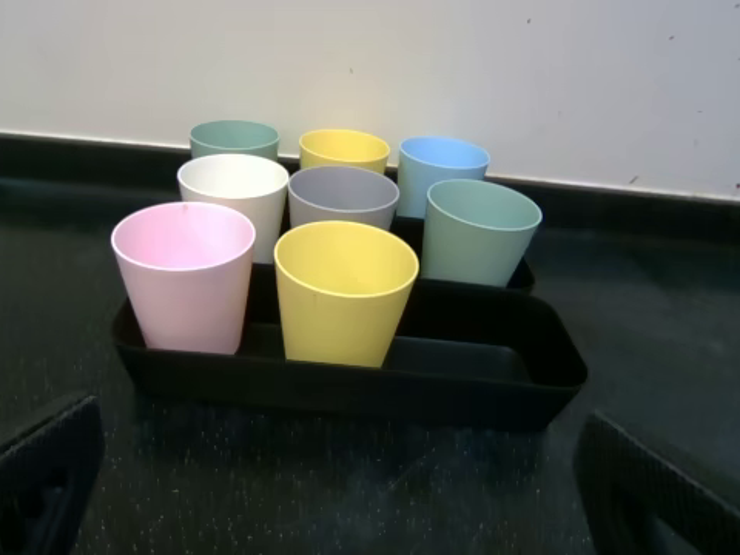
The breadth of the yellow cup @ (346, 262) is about 6.4 cm.
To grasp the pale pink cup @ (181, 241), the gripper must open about 6.5 cm.
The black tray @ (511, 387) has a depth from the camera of 25.5 cm.
